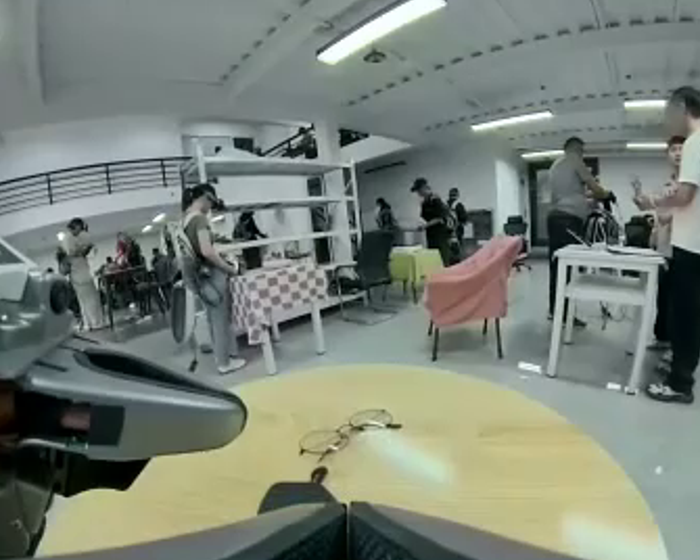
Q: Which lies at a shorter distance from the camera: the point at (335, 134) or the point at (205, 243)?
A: the point at (205, 243)
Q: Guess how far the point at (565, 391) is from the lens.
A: about 1.56 m
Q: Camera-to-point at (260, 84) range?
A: about 3.56 m
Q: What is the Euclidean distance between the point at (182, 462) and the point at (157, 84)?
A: about 3.97 m
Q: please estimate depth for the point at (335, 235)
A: about 3.97 m
